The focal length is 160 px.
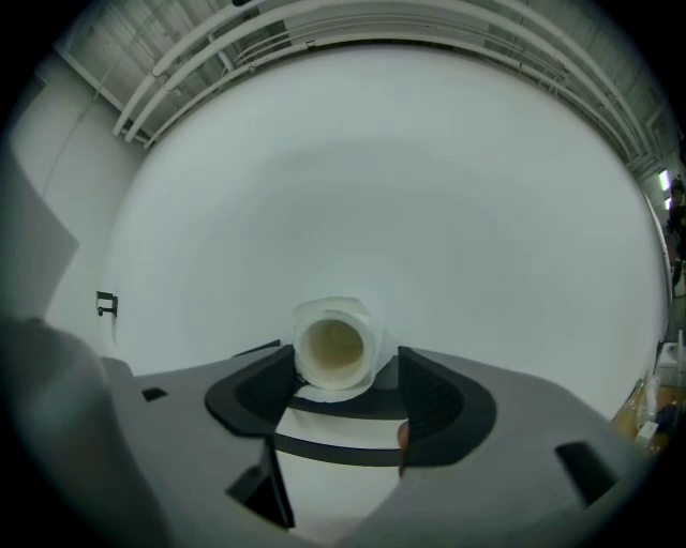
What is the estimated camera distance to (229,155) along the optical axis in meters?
0.312

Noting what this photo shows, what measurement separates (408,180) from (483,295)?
19.0cm

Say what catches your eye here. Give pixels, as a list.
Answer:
- toilet paper roll [334, 348]

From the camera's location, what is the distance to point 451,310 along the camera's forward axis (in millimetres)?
168

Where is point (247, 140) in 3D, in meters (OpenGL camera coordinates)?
(-0.252, 0.338, -0.314)

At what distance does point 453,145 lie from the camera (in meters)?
0.216

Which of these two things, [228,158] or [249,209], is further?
[228,158]

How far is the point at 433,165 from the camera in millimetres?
212

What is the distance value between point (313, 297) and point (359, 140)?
0.920 feet

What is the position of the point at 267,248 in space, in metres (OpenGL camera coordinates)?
(-0.113, 0.032, -0.224)

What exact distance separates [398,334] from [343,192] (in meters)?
0.205

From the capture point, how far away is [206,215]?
0.896 ft

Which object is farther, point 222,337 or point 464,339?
point 222,337

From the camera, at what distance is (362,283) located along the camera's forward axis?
0.192 meters

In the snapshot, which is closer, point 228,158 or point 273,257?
point 273,257

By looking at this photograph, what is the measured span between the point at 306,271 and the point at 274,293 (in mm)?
53

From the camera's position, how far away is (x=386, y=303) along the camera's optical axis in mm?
182

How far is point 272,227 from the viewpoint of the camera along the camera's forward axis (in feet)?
0.758
